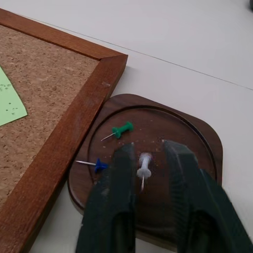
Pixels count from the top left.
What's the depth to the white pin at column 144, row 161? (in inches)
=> Roughly 5 in.
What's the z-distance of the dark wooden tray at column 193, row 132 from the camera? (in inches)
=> Approximately 6 in.
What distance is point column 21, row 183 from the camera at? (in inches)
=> Maybe 4 in.
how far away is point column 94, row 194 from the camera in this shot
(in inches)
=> Its depth is about 3 in.
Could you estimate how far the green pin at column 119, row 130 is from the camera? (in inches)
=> Around 5 in.
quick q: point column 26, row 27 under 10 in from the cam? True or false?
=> true
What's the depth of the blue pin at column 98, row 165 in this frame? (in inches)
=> Around 5 in.
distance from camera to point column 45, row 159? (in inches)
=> Around 4 in.
